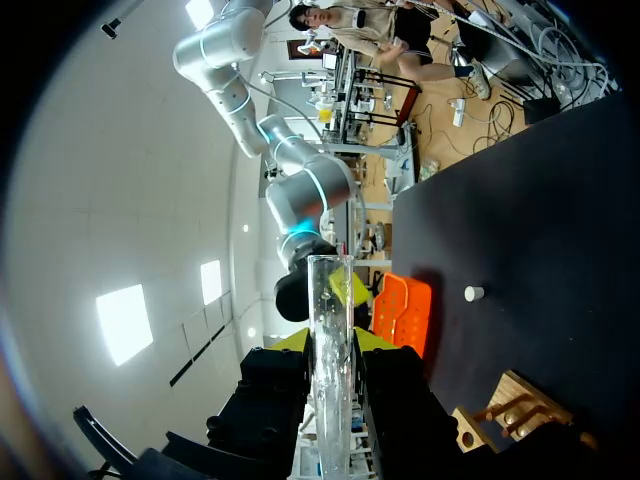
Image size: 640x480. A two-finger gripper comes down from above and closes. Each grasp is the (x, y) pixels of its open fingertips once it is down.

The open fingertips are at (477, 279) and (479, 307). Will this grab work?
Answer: Yes

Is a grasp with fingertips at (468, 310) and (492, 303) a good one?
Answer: No

